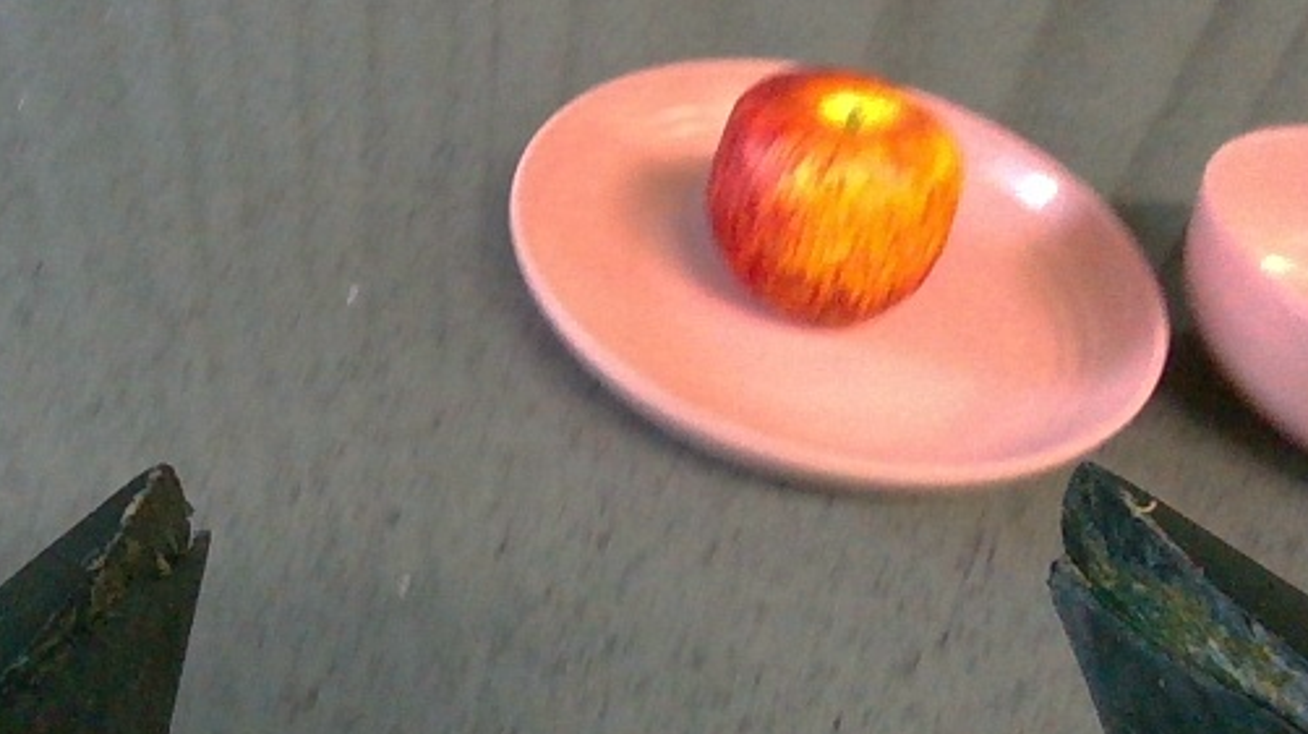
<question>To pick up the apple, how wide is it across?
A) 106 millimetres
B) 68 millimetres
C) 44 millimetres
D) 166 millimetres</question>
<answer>B</answer>
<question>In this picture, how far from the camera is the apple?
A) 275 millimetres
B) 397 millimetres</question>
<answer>A</answer>
